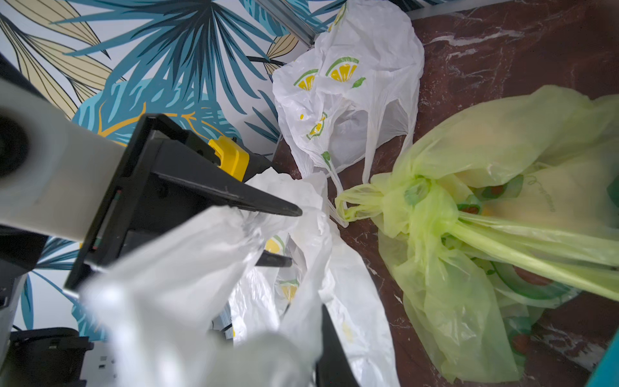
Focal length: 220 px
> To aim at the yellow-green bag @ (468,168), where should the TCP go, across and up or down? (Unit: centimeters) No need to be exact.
About 14 centimeters to the right and 2 centimeters up.
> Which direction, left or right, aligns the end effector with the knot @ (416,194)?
I'm going with right.
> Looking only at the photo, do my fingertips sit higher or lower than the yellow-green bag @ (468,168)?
In the photo, the fingertips appear lower than the yellow-green bag @ (468,168).
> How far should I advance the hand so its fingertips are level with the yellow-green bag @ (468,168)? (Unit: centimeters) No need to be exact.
I'd say 11 centimeters.
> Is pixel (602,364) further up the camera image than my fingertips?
No.
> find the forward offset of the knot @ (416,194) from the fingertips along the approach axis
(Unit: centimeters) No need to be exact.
Looks like 11 centimeters.
